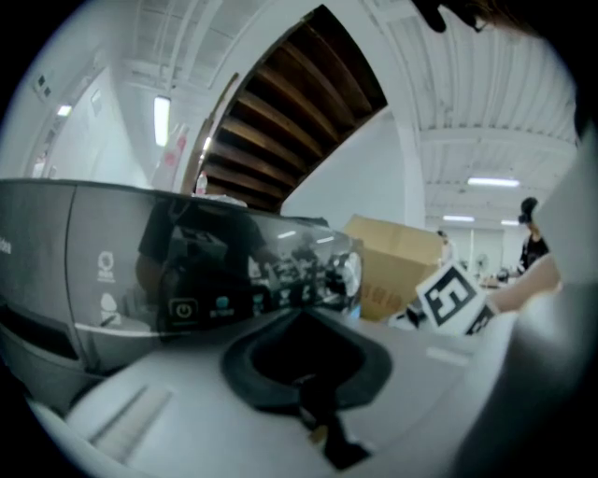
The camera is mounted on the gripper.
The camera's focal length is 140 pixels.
Say whether the point at (363, 328) sits closer to the lens than the point at (382, 200) does. Reply YES or NO. Answer: YES
how far behind the point at (267, 275), depth-wise, is the point at (303, 178)? Report lengths in millimeters. Answer: 1698 millimeters
how far past the point at (341, 331) is the point at (347, 229), depth-wise
Report lengths in millimeters. Answer: 749 millimeters
